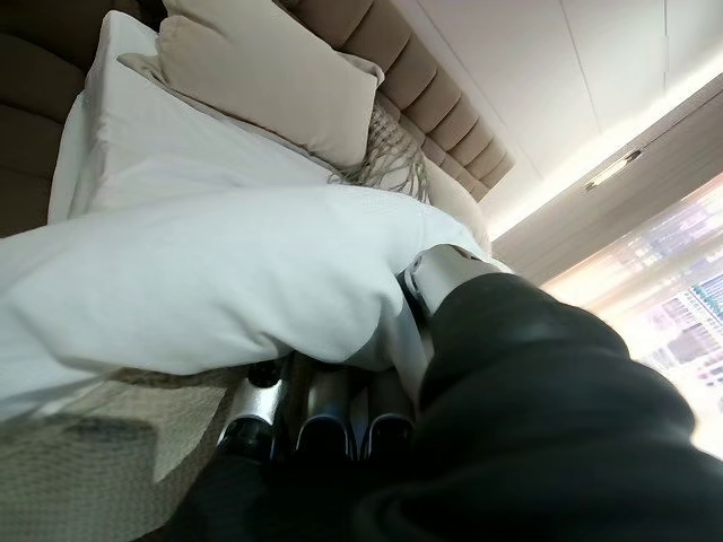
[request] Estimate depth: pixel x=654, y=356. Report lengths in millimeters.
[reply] Approximately 2535 millimeters
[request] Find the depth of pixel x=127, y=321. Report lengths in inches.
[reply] Approximately 3.8 inches
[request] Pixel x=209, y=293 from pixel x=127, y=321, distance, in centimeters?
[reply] Approximately 2.3 centimeters
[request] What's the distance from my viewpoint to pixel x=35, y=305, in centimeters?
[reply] Approximately 8.9 centimeters
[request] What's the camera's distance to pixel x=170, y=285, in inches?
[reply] Approximately 3.8 inches
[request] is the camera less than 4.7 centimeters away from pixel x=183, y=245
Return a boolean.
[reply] False
